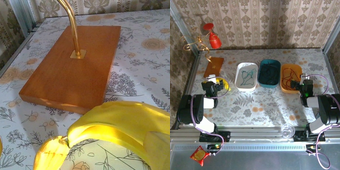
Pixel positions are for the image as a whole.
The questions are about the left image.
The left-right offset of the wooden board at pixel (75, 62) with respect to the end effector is 0.3 in to the right.
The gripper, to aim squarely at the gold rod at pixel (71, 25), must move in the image up.
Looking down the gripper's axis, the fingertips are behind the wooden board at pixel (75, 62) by 6.4 in.
